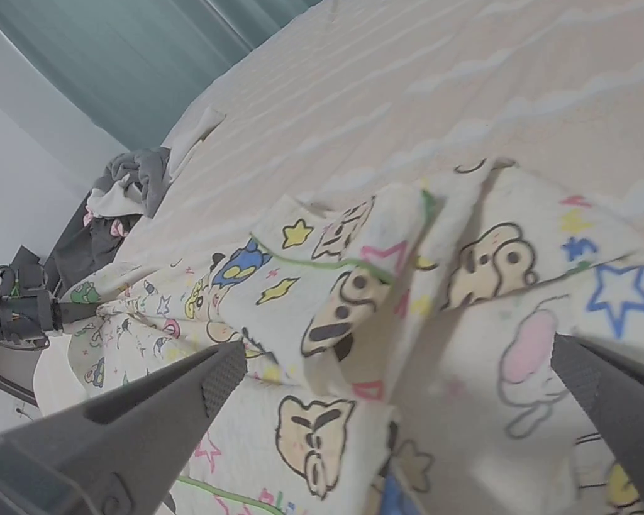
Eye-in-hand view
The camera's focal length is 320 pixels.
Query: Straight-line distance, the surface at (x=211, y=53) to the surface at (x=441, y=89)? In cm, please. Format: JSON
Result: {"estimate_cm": 180.3}
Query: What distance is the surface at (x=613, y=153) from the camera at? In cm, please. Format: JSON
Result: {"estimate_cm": 10.1}
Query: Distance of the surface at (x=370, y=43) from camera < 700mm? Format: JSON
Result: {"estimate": true}
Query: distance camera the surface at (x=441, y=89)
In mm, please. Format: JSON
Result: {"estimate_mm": 207}
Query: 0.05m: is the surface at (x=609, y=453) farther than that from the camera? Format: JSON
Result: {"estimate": true}
